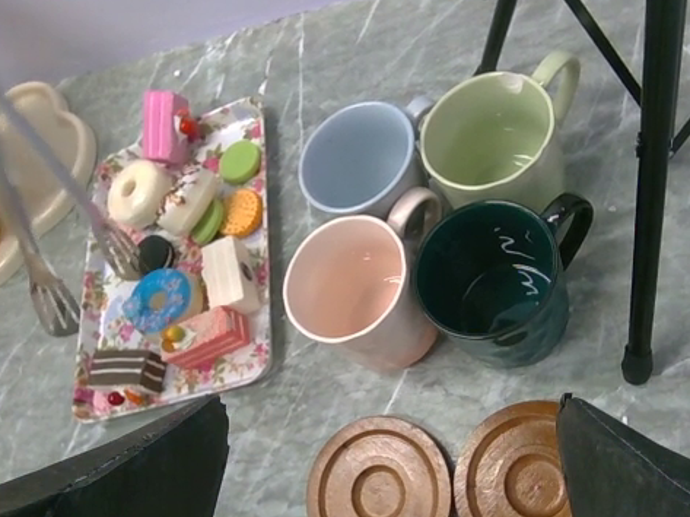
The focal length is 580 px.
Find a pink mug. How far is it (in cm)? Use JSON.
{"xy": [350, 300], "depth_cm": 42.4}
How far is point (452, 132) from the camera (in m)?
0.393
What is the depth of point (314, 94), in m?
0.555
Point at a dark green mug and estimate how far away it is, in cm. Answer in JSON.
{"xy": [490, 267], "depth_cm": 39.8}
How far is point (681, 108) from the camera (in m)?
0.417
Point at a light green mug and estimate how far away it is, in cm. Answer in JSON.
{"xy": [490, 135], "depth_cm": 40.4}
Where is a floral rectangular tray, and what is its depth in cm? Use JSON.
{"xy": [234, 121], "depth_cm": 57.8}
